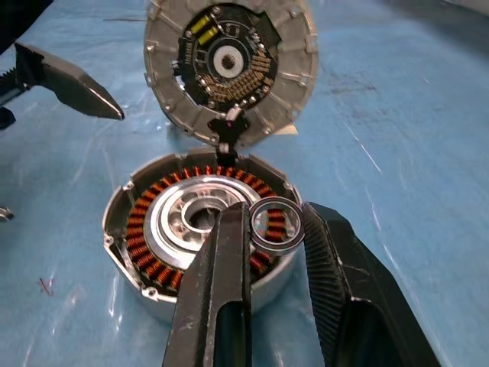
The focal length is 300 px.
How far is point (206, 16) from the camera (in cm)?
15.1
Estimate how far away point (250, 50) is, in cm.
15.6
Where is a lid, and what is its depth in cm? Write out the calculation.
Location: (231, 68)
Edges: (145, 74), (315, 74)
Apparent size = 315 - 145 = 170 px
Physical size ~ 9.5 cm
Distance = focal length * physical size / apparent size = 300 * 9.5 / 170 = 16.8 cm
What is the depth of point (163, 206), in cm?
15.4
